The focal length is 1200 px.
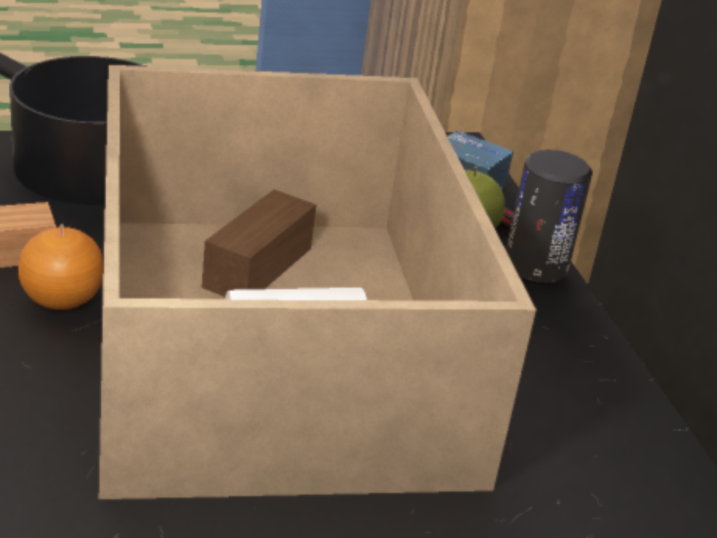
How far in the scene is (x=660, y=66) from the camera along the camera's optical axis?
1.474 m

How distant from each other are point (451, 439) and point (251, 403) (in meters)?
0.157

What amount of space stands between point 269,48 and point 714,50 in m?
1.577

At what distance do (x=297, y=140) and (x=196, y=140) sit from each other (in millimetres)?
100

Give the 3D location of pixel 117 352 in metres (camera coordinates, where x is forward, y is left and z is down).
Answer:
(0.811, 0.163, 0.056)

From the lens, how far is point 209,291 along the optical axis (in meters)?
1.118

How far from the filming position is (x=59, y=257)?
3.375 ft

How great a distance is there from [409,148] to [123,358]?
44.5 centimetres

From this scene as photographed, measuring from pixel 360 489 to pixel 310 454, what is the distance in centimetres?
5.4

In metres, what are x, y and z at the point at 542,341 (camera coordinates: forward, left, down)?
(1.122, -0.170, 0.067)

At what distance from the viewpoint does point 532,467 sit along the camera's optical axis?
0.971 meters

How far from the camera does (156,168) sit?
1.175m

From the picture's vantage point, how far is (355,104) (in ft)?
3.851

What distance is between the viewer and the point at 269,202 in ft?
3.832

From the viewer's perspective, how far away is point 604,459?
99.0 cm

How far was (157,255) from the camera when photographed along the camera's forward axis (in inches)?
45.61

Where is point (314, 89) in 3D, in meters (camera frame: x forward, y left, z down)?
(1.157, 0.042, -0.174)
